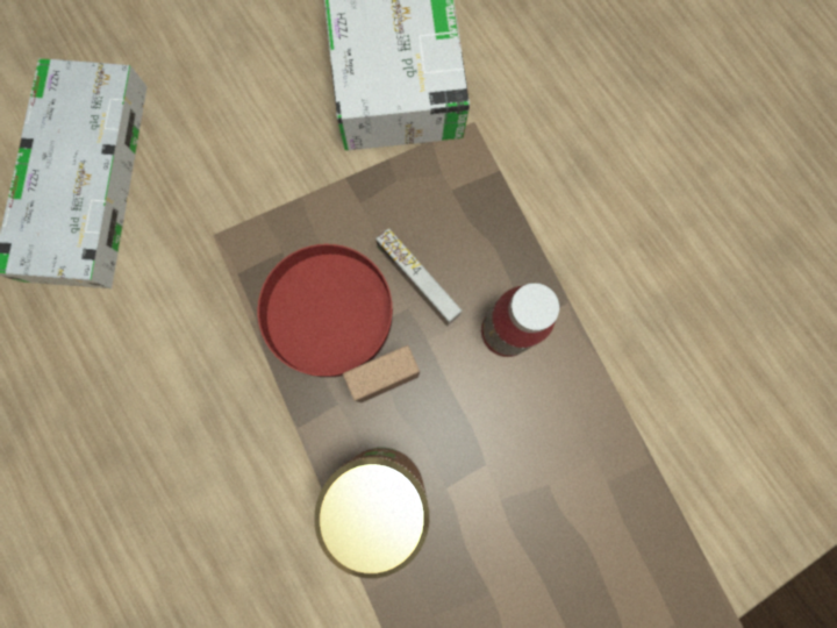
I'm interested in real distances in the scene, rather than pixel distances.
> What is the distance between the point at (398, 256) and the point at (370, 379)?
4 inches
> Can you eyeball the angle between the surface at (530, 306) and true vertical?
90°
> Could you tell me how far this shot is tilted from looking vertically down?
10°
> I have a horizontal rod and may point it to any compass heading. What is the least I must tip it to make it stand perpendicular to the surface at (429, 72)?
90°
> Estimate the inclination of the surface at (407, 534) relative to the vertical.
90°
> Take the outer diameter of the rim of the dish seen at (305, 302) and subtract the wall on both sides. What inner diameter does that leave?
4 inches
